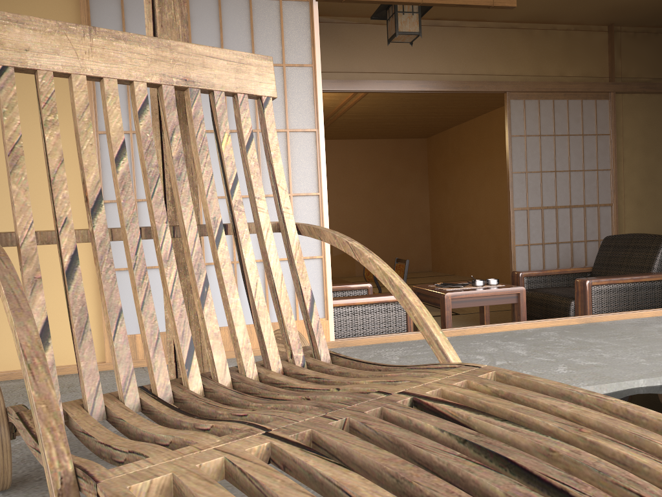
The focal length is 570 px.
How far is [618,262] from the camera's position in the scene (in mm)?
4078

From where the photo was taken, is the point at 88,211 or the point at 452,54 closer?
the point at 88,211

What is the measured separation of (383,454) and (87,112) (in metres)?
0.84

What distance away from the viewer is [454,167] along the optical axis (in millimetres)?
9681

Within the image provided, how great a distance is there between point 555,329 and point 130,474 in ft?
8.43

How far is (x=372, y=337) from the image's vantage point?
267 cm

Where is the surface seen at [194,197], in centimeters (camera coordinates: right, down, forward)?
(-34, -16, 142)

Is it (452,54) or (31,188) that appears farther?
(452,54)

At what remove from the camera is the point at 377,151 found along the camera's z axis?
10538 mm

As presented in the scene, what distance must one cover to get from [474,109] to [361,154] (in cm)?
277

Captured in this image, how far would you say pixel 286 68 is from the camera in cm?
242

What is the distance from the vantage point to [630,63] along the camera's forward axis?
16.1 ft

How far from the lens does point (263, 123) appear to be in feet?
4.34

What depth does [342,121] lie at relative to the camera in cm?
863

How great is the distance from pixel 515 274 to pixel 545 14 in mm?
2059

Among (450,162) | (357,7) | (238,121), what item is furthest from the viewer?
(450,162)

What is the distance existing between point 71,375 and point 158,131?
1399mm

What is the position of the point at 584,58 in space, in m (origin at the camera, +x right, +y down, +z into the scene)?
(2.12, -1.68, 4.80)

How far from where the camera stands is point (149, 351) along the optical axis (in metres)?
1.01

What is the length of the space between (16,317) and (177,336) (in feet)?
1.18

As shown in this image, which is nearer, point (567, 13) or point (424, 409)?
point (424, 409)

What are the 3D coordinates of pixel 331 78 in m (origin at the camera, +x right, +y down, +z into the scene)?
(0.00, -1.37, 4.32)

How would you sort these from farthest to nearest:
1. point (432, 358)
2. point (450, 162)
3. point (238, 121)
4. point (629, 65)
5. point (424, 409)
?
point (450, 162) > point (629, 65) > point (432, 358) > point (238, 121) > point (424, 409)
